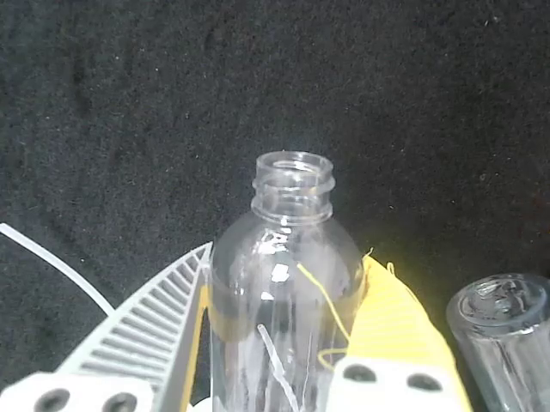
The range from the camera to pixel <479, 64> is 6.3 in.
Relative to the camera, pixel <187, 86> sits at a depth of 6.2 in.
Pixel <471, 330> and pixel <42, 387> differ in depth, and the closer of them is pixel <42, 387>.
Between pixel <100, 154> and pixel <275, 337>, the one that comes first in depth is pixel <275, 337>.
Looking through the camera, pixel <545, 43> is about 6.2 in away.
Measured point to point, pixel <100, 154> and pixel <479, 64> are 6.2 in apart.
